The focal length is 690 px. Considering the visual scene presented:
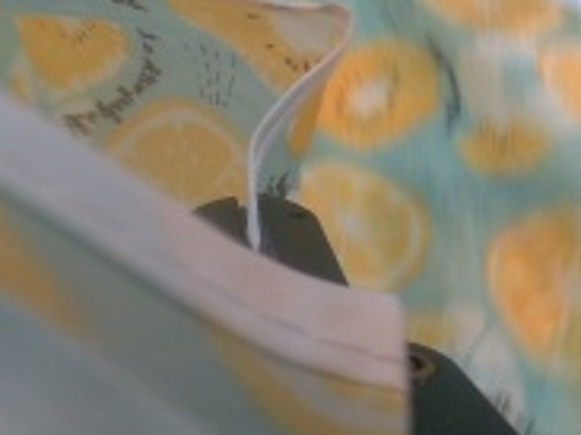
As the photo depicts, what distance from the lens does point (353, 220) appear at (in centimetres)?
23.8

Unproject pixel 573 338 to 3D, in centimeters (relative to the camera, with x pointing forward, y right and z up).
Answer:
(21.4, 8.0, -3.5)

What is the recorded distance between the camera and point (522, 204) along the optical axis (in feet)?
0.768

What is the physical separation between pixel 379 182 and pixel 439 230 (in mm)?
27

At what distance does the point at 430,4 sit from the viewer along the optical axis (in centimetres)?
27.6

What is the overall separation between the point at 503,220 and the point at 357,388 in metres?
0.174

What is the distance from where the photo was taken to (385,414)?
0.068m

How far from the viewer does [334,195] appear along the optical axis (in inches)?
9.63

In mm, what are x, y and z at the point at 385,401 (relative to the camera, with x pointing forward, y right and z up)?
(69, 9, -18)

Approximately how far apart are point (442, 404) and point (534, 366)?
155 millimetres

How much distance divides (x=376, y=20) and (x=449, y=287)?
0.115 m

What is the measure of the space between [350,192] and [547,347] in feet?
0.254

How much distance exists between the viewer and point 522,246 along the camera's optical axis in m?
0.229

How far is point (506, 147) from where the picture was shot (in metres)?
0.242

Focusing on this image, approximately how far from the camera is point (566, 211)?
0.230 meters

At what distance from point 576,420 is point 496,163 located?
0.084 metres

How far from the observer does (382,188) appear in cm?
24.4

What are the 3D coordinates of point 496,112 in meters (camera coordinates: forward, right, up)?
(0.248, 0.069, 0.036)
